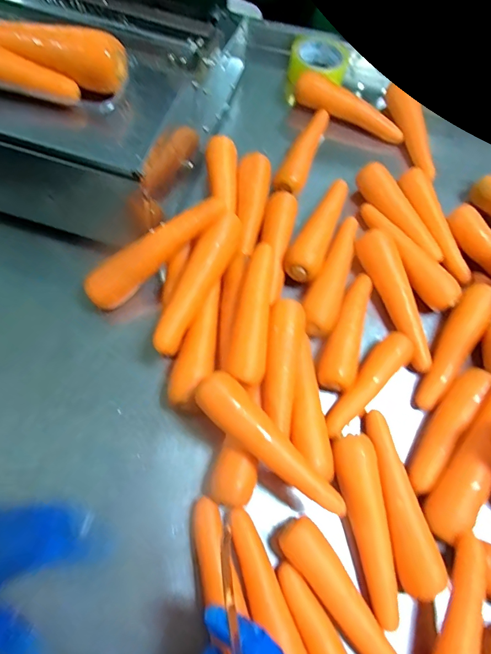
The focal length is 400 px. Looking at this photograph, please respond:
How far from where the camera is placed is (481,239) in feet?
1.835

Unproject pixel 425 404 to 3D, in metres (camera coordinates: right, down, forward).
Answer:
(0.222, 0.096, 0.491)

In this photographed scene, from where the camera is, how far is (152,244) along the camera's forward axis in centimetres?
47.2

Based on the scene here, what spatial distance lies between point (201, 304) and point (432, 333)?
327mm

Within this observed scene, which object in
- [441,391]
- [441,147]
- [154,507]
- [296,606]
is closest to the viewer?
[296,606]

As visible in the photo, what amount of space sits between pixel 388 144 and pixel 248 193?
0.292 meters

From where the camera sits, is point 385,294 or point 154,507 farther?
point 385,294

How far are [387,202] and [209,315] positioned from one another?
330mm

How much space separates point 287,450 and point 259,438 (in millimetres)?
32

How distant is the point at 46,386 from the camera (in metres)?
0.480

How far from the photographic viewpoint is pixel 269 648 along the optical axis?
29.5 cm

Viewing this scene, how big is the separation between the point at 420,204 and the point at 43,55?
0.509m

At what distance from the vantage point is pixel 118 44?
0.400 metres

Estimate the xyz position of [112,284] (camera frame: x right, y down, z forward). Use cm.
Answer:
(-16.2, -5.2, 48.4)

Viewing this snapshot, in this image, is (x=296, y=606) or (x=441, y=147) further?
(x=441, y=147)

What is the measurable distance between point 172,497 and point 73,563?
0.361 ft

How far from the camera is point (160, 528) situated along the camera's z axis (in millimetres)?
422

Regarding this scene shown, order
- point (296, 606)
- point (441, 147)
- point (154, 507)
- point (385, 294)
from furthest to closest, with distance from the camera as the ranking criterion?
point (441, 147) > point (385, 294) > point (154, 507) > point (296, 606)

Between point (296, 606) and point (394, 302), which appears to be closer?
point (296, 606)

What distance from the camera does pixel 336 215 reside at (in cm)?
57.8

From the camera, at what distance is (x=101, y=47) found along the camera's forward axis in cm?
38.4

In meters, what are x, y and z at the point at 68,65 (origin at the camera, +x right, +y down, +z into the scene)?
(-0.176, -0.259, 0.394)

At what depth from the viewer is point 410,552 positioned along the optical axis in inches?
15.85
